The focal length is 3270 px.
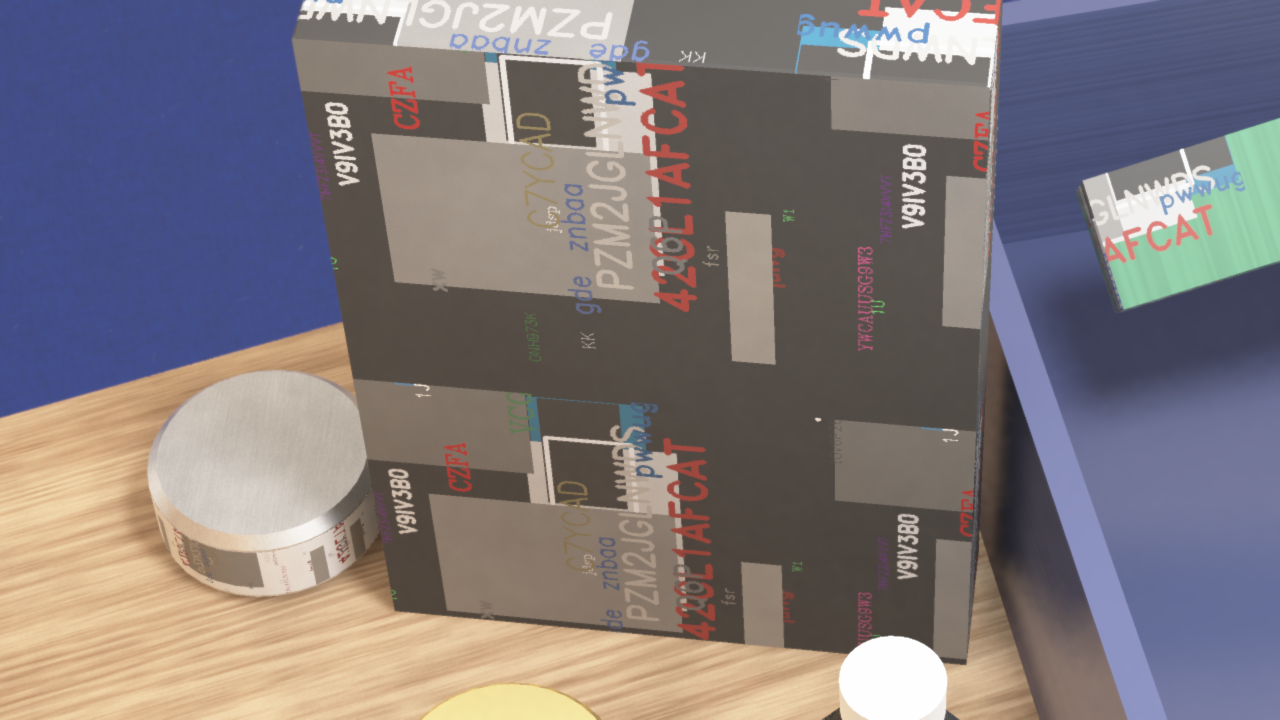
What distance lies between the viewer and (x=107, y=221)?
2.627m

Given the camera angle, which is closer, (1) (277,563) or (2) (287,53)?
(1) (277,563)

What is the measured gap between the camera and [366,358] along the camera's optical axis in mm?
1069

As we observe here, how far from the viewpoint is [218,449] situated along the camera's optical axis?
1.184 metres

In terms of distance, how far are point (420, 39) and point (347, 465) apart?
25.8 centimetres

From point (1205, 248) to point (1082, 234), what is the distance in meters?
0.173

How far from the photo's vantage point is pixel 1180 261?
1.105 metres

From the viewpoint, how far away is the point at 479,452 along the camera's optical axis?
109.7cm

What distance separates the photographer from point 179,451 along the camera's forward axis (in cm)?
118.4

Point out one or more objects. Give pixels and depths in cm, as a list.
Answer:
- can (264, 483): 117.2 cm

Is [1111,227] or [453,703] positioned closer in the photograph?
[453,703]

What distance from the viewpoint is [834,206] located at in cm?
98.1

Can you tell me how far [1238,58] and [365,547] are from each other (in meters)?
0.372

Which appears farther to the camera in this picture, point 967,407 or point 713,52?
point 967,407

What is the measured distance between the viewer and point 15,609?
1185mm

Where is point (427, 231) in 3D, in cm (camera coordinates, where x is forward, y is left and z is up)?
(101.8, 6.6, 4.0)

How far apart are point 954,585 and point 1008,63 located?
20.8 cm

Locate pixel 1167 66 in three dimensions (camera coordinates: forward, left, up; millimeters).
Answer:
(1217, -197, 109)
